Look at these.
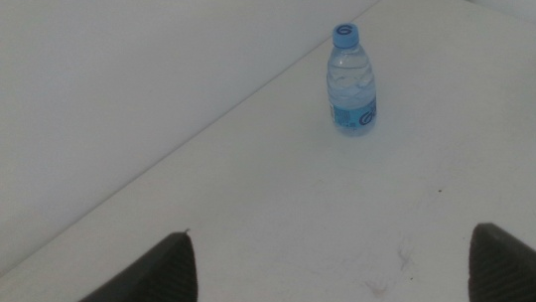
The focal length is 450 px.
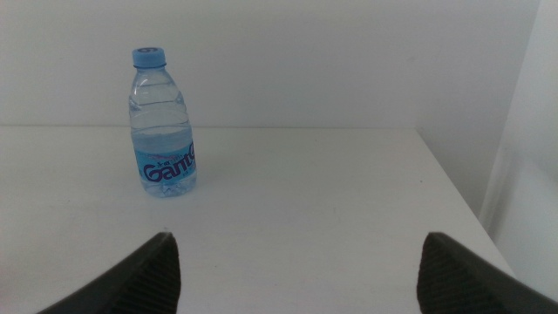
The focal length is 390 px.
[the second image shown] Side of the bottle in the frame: left.
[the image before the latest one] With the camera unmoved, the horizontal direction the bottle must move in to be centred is left.
